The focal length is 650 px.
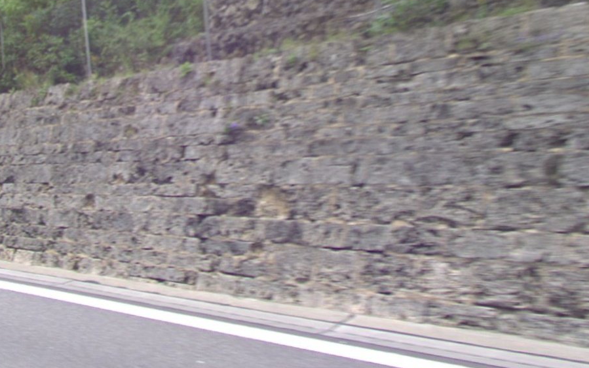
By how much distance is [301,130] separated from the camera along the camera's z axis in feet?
23.9

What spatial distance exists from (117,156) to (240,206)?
2375 millimetres

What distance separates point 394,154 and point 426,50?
42.2 inches

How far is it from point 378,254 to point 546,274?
4.71 ft

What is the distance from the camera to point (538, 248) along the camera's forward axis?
5729 mm

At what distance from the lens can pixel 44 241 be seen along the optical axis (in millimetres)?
9310

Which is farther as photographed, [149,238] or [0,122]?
[0,122]

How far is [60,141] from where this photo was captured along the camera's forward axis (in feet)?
32.0

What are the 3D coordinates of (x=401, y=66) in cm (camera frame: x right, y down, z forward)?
(106, -117, 682)

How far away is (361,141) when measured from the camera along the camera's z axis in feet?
22.5

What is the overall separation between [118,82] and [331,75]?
3647 millimetres

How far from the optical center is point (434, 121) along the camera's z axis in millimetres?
6522

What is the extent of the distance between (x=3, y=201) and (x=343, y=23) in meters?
6.17

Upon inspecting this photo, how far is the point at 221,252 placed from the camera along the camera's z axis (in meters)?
7.44

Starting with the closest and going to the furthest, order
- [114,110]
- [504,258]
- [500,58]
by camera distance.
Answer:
1. [504,258]
2. [500,58]
3. [114,110]

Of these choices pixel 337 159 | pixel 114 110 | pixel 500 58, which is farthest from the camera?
pixel 114 110

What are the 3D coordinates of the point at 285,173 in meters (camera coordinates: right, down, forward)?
(-0.11, -0.12, 7.27)

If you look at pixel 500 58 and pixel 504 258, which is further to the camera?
pixel 500 58

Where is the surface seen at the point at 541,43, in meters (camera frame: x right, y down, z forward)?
(2.17, -1.22, 6.14)

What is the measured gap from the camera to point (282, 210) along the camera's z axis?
7.29 metres

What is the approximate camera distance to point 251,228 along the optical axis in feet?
24.1

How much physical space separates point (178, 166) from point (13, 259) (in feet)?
11.4

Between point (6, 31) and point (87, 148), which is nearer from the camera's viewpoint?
point (87, 148)
